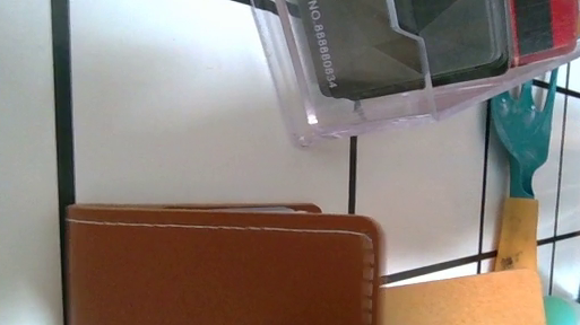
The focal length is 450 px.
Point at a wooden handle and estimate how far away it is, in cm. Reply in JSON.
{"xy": [517, 242], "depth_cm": 24.2}
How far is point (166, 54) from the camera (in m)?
0.123
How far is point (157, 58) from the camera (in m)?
0.121
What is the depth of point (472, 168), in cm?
22.9
